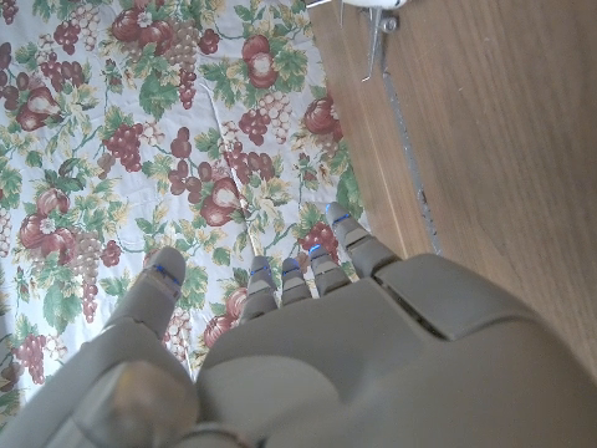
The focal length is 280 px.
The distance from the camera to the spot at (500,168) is 155 millimetres.
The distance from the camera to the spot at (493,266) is 187 millimetres.
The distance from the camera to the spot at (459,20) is 155 millimetres.
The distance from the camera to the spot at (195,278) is 512 millimetres.
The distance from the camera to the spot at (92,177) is 528 millimetres.
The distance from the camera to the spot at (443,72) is 181 millimetres.
